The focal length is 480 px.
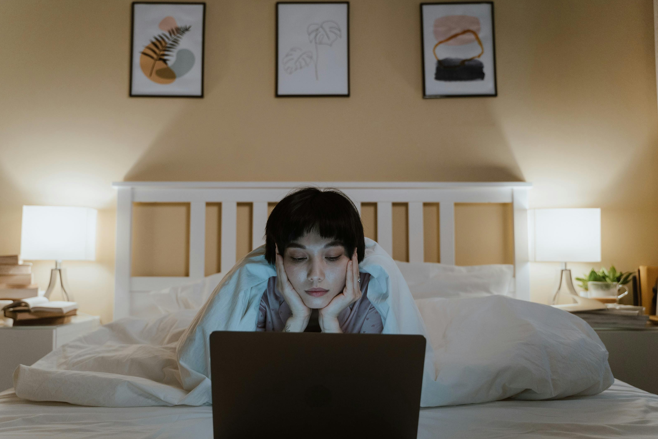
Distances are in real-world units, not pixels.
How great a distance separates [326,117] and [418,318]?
126 cm

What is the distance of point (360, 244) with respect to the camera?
3.67ft

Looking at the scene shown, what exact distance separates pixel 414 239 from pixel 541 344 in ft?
3.34

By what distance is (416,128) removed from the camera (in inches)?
84.6

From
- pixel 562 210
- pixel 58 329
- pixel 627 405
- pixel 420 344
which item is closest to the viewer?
pixel 420 344

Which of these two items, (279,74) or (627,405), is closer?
(627,405)

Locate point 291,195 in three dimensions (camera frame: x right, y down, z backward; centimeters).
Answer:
(-8, -6, -108)

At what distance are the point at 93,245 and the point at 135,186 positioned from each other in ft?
0.99

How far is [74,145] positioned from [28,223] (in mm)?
433

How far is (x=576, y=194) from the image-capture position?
6.99 feet

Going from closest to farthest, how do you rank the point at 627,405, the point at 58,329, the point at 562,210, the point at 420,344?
the point at 420,344
the point at 627,405
the point at 58,329
the point at 562,210

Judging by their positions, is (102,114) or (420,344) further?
(102,114)

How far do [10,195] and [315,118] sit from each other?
4.59ft

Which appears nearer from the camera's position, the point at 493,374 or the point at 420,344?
the point at 420,344

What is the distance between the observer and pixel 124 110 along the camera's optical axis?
212 cm

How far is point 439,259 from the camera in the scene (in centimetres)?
212

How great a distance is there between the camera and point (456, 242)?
2.11m

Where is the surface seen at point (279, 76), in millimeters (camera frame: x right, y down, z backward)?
(-223, -641, -2142)

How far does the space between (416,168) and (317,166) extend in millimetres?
438

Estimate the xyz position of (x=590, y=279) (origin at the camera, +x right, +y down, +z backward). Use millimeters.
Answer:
(1063, 246, -1959)

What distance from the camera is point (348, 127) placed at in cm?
215

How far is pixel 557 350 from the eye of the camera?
105 cm

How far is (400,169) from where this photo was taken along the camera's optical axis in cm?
213
